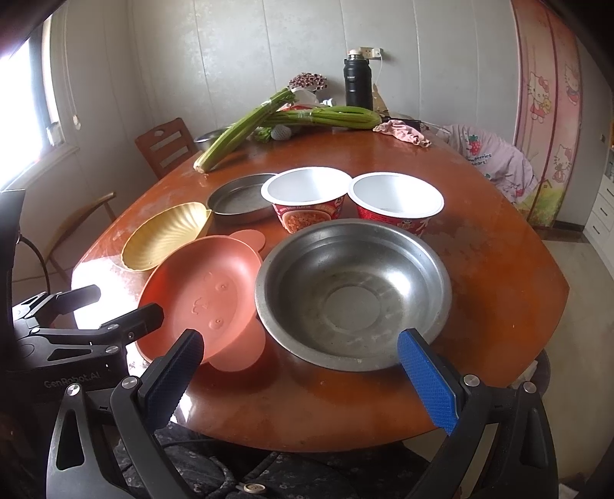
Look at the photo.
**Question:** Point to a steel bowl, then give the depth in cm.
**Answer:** <353, 292>, 20.9 cm

